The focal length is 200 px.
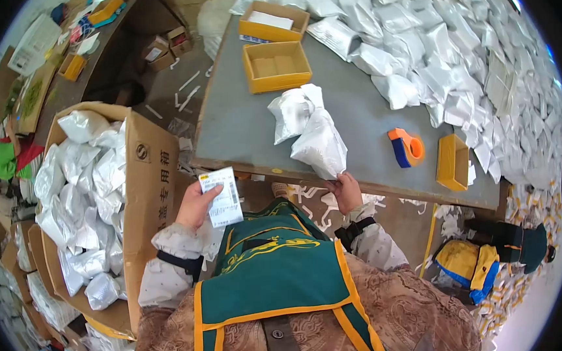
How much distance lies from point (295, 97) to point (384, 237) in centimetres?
43.0

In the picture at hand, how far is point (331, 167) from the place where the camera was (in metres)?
0.515

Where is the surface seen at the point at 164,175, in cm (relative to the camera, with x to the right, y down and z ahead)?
(-37.8, -0.2, 57.2)

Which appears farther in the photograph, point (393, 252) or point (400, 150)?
point (400, 150)

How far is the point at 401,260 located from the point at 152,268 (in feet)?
1.651

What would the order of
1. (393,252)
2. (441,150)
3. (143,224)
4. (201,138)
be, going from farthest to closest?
(441,150) > (201,138) > (143,224) > (393,252)

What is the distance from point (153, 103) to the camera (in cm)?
130.1

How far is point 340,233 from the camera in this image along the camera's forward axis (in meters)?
0.489

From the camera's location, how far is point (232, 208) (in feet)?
1.464

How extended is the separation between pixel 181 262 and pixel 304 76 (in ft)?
2.093

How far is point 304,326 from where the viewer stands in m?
0.151

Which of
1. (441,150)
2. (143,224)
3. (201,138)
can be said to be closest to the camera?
(143,224)

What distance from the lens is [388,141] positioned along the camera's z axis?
0.669 m

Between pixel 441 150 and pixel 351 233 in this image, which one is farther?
pixel 441 150

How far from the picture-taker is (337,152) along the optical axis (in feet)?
1.695

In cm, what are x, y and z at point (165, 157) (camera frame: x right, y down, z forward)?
(-38.1, -6.3, 58.5)

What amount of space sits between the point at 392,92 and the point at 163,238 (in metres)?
0.812

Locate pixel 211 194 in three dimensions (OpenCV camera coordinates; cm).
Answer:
(-14.8, 4.1, 41.0)

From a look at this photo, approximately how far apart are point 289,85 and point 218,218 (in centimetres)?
46.8

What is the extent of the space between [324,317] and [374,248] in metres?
0.286

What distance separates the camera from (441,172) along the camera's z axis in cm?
68.5

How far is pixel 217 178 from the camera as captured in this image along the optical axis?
42.4cm

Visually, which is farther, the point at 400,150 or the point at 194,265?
the point at 400,150
